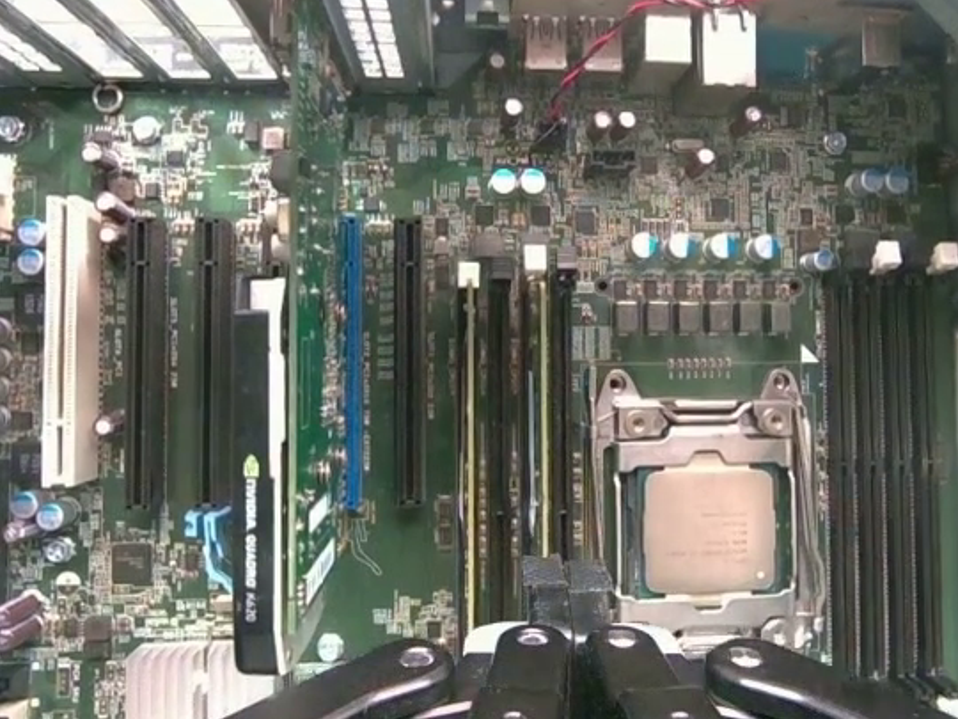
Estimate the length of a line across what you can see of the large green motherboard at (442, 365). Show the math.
Physical size: about 27.7 cm
Edges: (102, 369), (941, 361)
Size in pixels = sqrt((941 - 102)^2 + (369 - 361)^2) = 839 px
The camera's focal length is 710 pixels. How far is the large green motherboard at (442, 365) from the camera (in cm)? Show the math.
Distance = focal length * physical size / size in pixels = 710 * 27.7 / 839 = 23.4 cm
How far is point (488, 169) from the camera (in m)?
0.23
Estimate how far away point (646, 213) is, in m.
0.24
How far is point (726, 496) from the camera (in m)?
0.23
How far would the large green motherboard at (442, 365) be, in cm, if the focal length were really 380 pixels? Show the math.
Distance = focal length * physical size / size in pixels = 380 * 27.7 / 839 = 12.5 cm
